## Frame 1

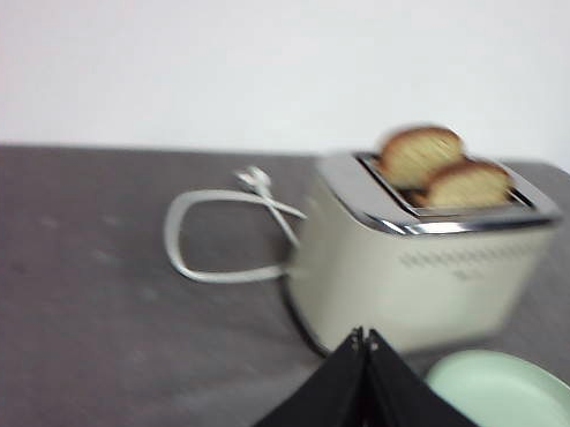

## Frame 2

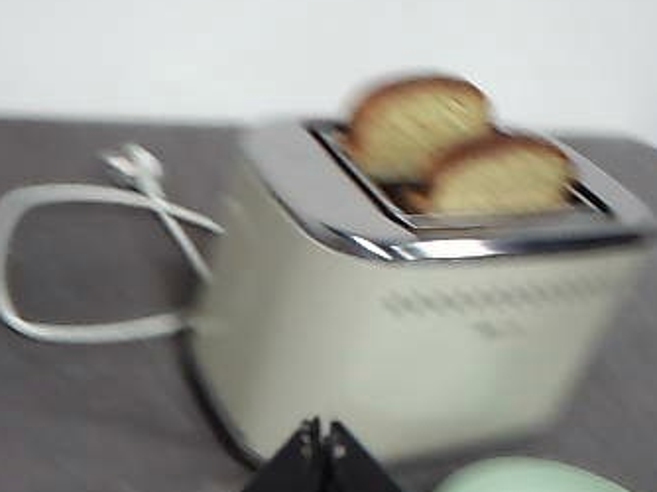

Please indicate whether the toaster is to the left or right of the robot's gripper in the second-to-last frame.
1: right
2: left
1
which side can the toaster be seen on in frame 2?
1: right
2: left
1
